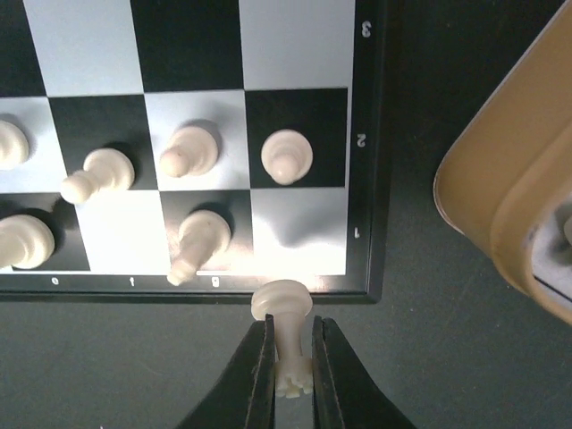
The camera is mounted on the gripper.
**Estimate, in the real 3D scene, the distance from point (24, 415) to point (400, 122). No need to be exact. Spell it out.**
Twenty-three centimetres.

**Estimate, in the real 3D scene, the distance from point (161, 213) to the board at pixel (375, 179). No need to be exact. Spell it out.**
Seven centimetres.

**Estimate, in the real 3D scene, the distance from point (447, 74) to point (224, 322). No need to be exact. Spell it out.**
Thirteen centimetres.

